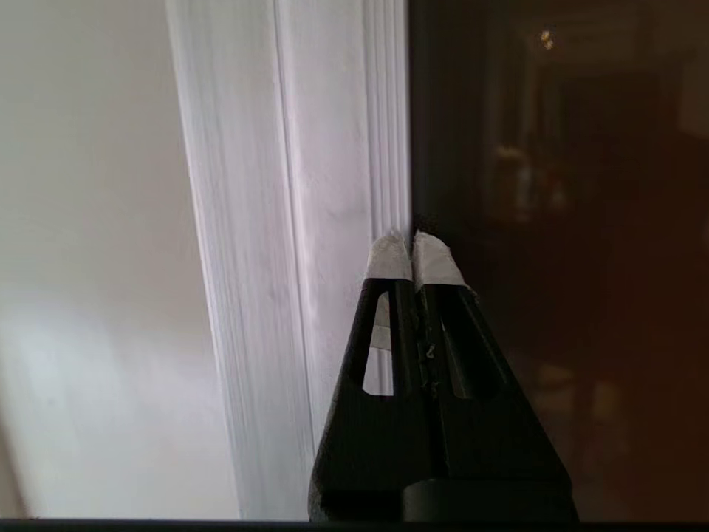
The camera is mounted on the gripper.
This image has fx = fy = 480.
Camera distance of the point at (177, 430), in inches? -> The range from the camera to the point at (177, 430) is 20.0 in.
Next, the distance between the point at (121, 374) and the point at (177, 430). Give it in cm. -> The real-world distance between the point at (121, 374) and the point at (177, 430) is approximately 8.5 cm.
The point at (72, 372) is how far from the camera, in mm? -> In camera coordinates, the point at (72, 372) has a depth of 554 mm.
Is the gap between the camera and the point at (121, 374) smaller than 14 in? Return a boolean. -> False
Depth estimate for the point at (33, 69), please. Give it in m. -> The camera sees the point at (33, 69) at a depth of 0.437 m.
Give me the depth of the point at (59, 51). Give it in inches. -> In this image, the depth of the point at (59, 51) is roughly 16.5 in.
